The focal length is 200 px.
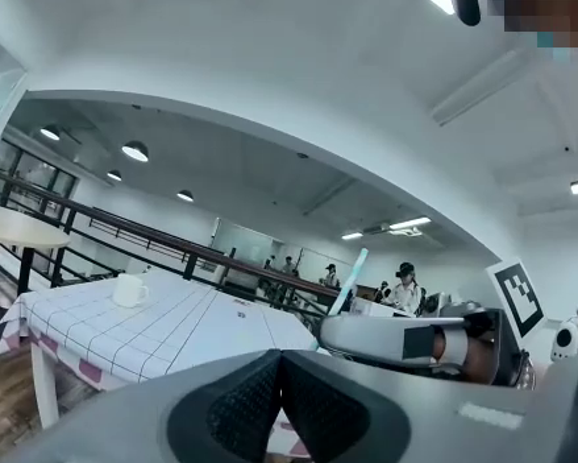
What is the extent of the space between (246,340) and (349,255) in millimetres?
5652

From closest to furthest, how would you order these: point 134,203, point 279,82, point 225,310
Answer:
point 225,310
point 279,82
point 134,203

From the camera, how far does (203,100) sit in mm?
1254

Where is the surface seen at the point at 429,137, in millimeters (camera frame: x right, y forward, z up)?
(1455, 1772, 995)

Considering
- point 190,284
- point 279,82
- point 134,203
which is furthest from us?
point 134,203

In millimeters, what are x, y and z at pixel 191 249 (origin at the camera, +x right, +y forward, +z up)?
(-650, 1230, -114)

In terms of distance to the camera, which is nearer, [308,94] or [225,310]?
[225,310]

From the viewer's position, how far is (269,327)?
33.07 inches

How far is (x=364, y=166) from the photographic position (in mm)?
1415

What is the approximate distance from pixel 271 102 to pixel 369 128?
0.807m

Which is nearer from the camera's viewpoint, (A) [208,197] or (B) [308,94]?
(B) [308,94]

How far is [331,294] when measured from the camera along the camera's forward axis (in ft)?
4.548

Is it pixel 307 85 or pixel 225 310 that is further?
pixel 307 85

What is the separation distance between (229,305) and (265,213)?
16.526ft

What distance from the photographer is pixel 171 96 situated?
1.217m

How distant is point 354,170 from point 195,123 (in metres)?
3.721

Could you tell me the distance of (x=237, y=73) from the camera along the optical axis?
4.478ft

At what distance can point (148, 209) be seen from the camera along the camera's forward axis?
5.302 metres

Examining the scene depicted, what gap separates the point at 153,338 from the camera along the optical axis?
1.330 ft

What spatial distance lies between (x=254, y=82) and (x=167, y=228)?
5.311 metres

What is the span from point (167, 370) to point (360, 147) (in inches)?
66.16

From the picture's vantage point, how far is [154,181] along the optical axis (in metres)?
5.372

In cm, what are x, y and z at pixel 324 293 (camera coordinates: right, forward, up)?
(25.9, 136.8, -44.0)
